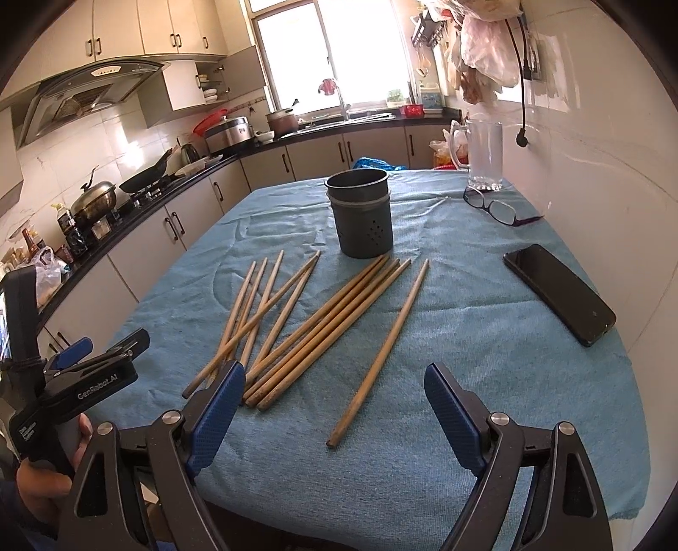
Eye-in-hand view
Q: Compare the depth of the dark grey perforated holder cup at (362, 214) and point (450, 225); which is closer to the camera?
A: dark grey perforated holder cup at (362, 214)
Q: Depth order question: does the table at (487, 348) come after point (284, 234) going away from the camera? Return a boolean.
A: False
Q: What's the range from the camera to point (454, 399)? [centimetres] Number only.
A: 8.3
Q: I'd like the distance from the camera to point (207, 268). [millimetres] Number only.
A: 409
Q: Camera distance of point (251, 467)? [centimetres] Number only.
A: 15.7
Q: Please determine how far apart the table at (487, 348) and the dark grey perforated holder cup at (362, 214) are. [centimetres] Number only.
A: 19.9
